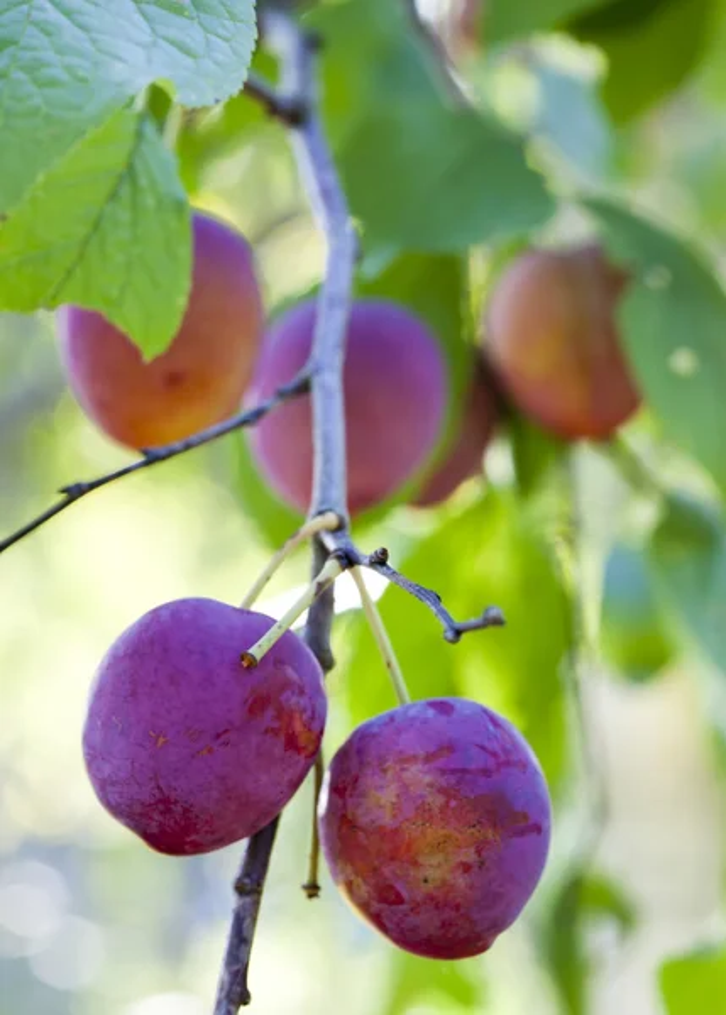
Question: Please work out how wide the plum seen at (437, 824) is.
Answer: About 3.8 cm.

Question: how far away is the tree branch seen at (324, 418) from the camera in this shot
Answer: Approximately 37.9 cm.

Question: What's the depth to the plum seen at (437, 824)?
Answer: Close to 34.3 cm.

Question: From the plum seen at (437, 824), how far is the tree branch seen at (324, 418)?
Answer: That's roughly 8.1 cm.

